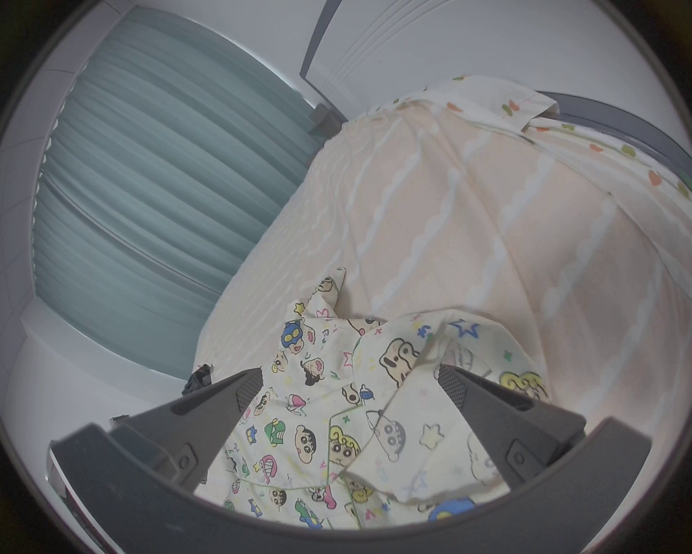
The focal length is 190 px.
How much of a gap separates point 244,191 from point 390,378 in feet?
4.981

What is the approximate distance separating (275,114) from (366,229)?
1431mm

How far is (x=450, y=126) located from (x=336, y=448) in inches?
15.77

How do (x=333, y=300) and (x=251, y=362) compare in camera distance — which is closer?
(x=333, y=300)

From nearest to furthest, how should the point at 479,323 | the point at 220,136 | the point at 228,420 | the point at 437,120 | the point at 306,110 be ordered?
1. the point at 228,420
2. the point at 479,323
3. the point at 437,120
4. the point at 220,136
5. the point at 306,110

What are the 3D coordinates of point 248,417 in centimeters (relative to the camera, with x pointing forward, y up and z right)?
(31.0, -29.6, -20.6)

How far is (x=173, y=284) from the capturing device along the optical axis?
1286 mm

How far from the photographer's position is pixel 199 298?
1.454 metres

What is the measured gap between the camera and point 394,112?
25.8 centimetres

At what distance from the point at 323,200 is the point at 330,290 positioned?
0.292 m

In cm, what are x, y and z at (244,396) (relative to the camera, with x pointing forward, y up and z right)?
(7.0, -5.5, -4.6)

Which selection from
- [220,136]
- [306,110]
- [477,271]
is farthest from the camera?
[306,110]

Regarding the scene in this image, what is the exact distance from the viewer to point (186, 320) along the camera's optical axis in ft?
4.948

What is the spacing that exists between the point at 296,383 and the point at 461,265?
26.8 centimetres

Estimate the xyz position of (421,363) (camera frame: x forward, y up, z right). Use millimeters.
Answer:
(148, -75, 67)

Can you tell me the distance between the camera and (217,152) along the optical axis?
1000mm

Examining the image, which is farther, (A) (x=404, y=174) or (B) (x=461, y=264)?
(A) (x=404, y=174)

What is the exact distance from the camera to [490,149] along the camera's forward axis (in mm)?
145

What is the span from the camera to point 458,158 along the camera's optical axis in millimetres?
166

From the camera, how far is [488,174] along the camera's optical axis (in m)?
0.146

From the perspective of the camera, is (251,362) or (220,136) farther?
(220,136)

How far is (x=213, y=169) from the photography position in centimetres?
105.0

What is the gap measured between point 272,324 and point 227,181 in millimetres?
1275
